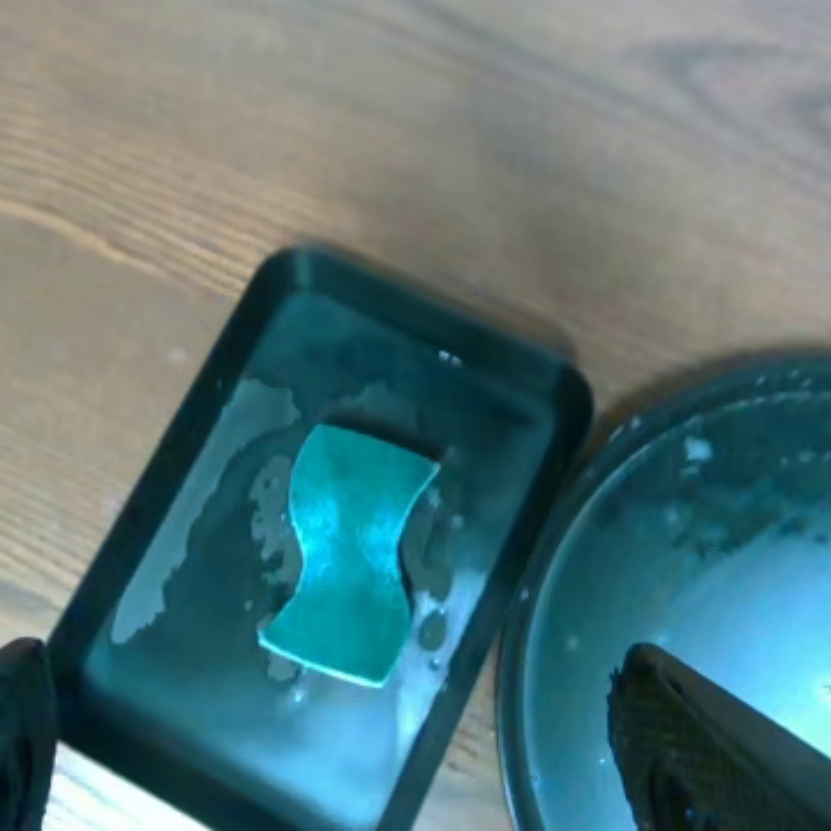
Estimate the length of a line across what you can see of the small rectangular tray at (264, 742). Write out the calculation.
Physical size ≈ 19.9 cm
Edge pixels: (141, 480), (493, 638)
Size in pixels = sqrt((493 - 141)^2 + (638 - 480)^2) = 386 px
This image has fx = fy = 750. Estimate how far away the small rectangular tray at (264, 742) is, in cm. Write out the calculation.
Distance from the camera = focal length * physical size / size in pixels = 750 * 19.9 / 386 = 38.7 cm
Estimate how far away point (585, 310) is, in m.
0.423
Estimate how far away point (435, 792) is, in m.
0.365
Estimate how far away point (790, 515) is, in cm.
38.6
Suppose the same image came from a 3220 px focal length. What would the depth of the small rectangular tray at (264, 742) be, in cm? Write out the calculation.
Distance from the camera = focal length * physical size / size in pixels = 3220 * 19.9 / 386 = 166.0 cm
